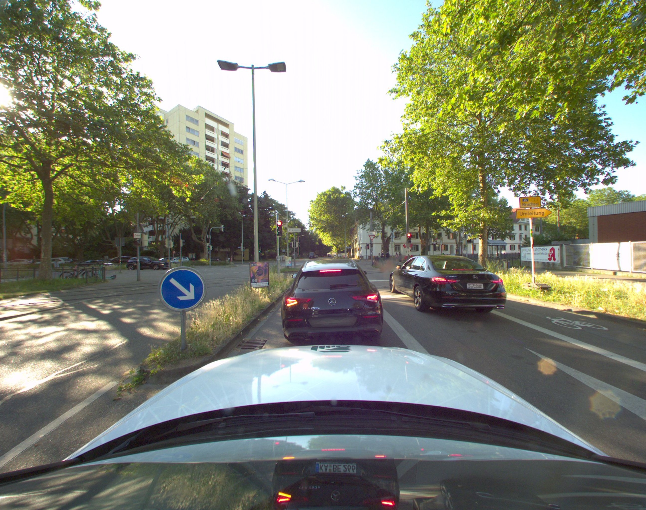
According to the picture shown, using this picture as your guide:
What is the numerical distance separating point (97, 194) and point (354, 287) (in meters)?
23.4

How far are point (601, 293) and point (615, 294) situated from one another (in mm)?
278

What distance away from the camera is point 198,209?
139 ft

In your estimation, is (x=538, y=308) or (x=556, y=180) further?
(x=556, y=180)

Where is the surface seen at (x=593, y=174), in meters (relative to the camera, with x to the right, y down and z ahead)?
(15.32, -4.48, 13.94)

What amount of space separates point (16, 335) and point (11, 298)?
7900 mm

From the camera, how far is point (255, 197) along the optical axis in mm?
8530

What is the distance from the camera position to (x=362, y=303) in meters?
3.76

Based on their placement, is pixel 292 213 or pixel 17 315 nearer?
pixel 17 315

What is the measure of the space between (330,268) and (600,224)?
27.7 meters

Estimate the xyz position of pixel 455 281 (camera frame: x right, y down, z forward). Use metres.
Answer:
(2.81, 0.61, 5.32)

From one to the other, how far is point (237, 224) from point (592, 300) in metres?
55.4

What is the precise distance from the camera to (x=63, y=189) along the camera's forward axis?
55.4 feet

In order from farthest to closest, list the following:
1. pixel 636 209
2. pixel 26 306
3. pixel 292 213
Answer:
pixel 292 213 > pixel 636 209 > pixel 26 306

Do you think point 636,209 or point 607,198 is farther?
point 607,198

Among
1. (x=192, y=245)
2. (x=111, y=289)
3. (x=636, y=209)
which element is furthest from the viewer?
(x=192, y=245)

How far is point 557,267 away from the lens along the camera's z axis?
18023mm

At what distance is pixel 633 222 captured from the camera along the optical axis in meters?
18.5

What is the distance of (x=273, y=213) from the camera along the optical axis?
64.7 meters

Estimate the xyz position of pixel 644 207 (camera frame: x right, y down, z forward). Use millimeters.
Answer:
(23639, -3401, 18022)

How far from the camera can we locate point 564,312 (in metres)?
6.18

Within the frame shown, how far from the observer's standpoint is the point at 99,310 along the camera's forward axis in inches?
295

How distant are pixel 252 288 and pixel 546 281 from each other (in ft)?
38.5
